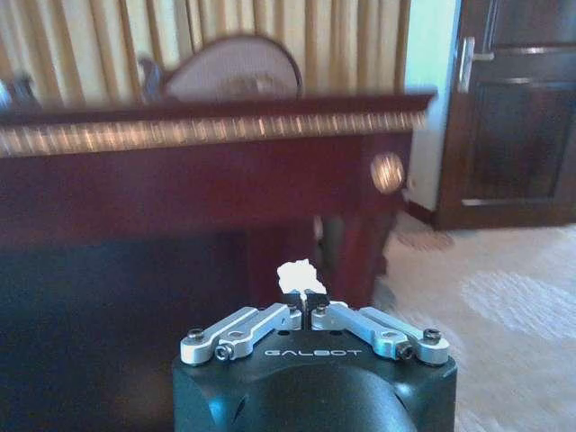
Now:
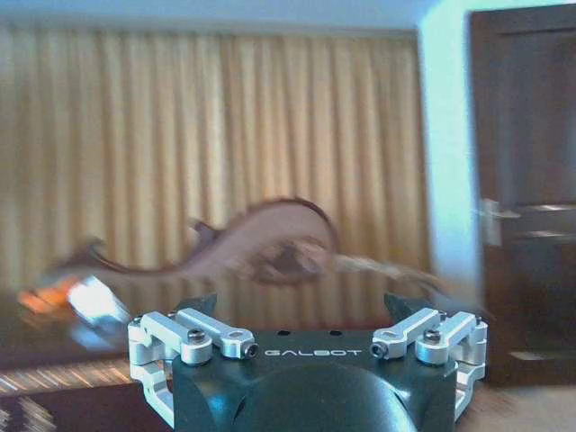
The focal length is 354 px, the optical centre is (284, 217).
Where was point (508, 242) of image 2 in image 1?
[477, 87]
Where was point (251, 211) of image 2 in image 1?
[207, 48]
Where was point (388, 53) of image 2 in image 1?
out of view
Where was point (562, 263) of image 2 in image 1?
[528, 112]
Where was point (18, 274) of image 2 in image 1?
out of view
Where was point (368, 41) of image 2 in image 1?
out of view
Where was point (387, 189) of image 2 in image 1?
[362, 32]
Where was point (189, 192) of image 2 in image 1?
[133, 25]
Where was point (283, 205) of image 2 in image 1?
[242, 41]
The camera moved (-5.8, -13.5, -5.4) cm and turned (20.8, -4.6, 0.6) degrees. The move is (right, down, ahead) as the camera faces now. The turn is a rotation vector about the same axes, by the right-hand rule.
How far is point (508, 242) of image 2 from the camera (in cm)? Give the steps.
Match in image 1: (477, 87)
Lens distortion: small
Corrected for the turn = (477, 87) rotated by (-20.8, 4.6, -0.6) degrees = (501, 216)
Disparity in y = 216 - 242 = -26 px
Pixels from centre = 216 - 217 = -1 px
Depth = (focal length * move down - pixels from centre * move ahead) / disparity = (354 * (-13.5) - (-1) * (-5.4)) / (-26) = (-4779 - 5.4) / (-26) = -4784.4 / (-26) = 184.0 cm
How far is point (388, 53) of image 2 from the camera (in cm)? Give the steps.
Match in image 1: out of view, so can't triangulate
Depth ≈ 281.1 cm
